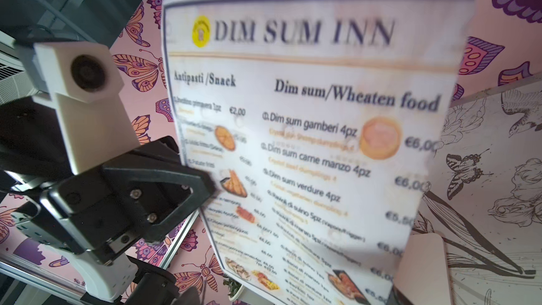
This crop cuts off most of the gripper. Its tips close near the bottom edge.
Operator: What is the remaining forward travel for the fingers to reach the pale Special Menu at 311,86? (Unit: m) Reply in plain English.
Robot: In the gripper's forward direction, the gap from the tips to the pale Special Menu at 311,86 measures 0.016 m.
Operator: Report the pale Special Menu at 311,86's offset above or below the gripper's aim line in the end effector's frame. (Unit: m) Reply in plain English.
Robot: The up/down offset of the pale Special Menu at 311,86 from the tool axis, in the gripper frame, is 0.082 m up.
